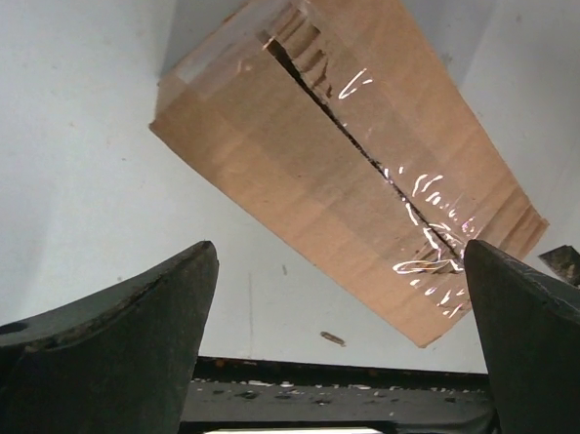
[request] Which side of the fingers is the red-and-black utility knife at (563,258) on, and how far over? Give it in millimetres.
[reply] 125 mm to the right
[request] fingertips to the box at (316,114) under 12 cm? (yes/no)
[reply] yes
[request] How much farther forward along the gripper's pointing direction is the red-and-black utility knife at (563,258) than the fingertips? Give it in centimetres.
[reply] 4.2 cm
